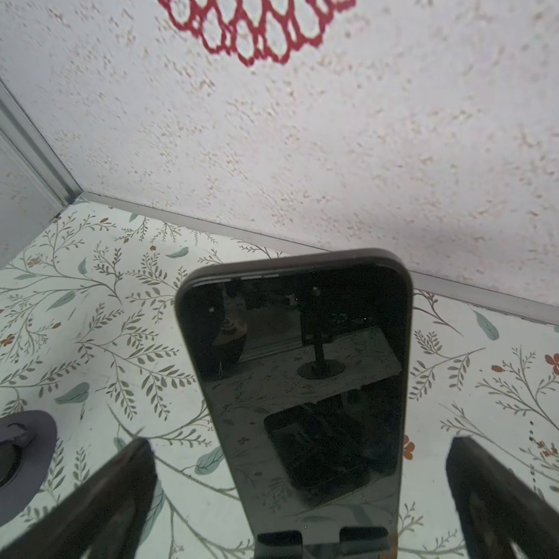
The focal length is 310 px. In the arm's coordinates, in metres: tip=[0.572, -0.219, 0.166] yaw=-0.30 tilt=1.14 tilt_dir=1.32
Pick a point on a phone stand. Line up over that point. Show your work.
Phone stand: at (318, 540)
Going straight down, the gripper lands at: (312, 481)
Error right in the picture ≈ -0.001 m
Error up in the picture ≈ -0.018 m
Picture right, in the arm's axes = (cos(yaw), sin(yaw)) = (cos(-0.30), sin(-0.30)) = (0.955, -0.296)
Picture up, in the arm's axes = (-sin(yaw), cos(yaw)) = (0.296, 0.955)
Move = error right × picture right + error up × picture up = -0.001 × (0.955, -0.296) + (-0.018) × (0.296, 0.955) = (-0.006, -0.017) m
New position = tip + move = (0.572, -0.219) + (-0.006, -0.017) = (0.566, -0.236) m
Distance to move = √((-0.006)² + (-0.017)²) = 0.018 m
Lined up before moving (within 0.02 m)? 0.018 < 0.02, so yes
